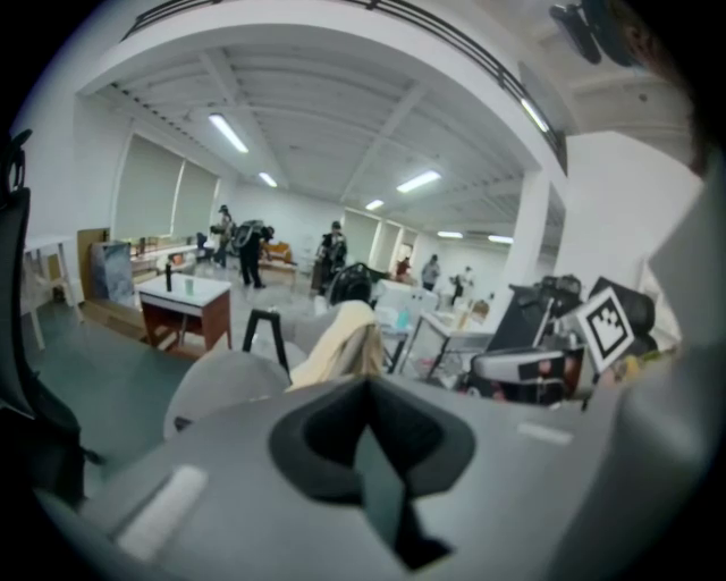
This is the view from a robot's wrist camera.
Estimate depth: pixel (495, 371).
0.14 m
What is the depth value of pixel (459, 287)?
4.95 m
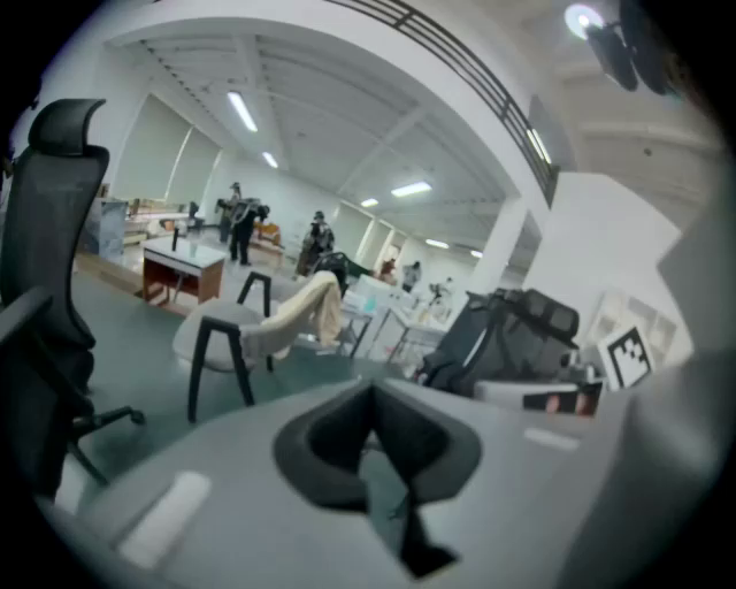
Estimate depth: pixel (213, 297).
1.21 m
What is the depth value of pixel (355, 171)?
3.37 m
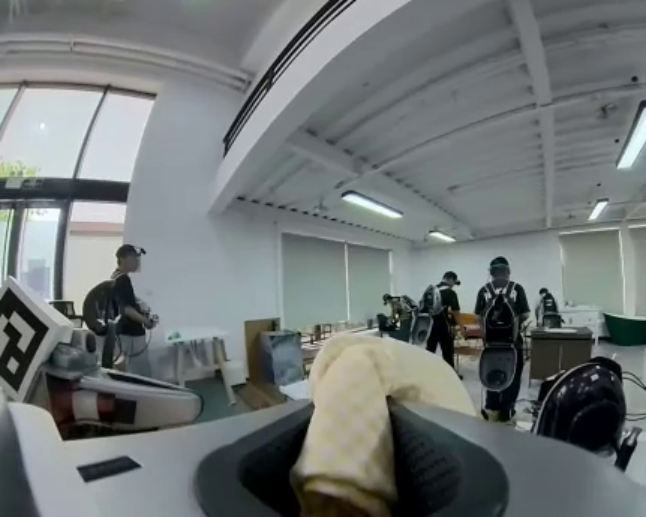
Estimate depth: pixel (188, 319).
2.92 m
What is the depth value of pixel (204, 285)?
3.15 m
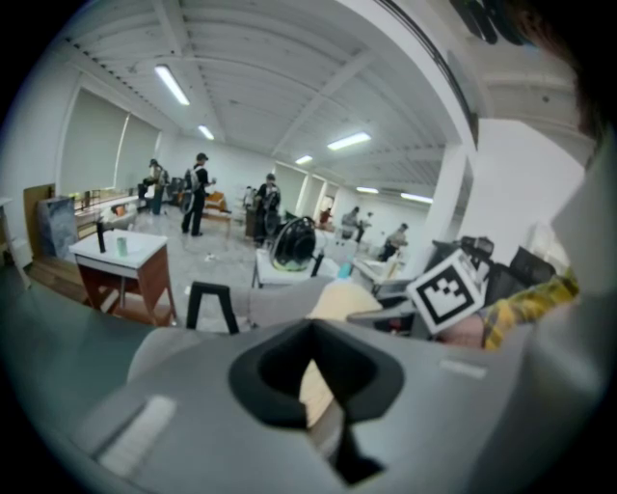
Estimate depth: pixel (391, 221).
4.70 m
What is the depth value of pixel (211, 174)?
4.04 m
